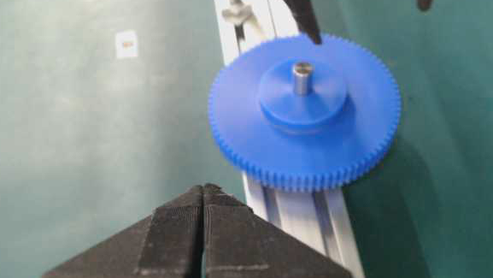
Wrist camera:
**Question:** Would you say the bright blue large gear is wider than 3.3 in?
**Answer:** yes

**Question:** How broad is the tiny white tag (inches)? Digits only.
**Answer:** 0.7

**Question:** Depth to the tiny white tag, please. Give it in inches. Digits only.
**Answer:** 19.1

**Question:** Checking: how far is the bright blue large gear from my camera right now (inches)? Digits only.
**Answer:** 13.2

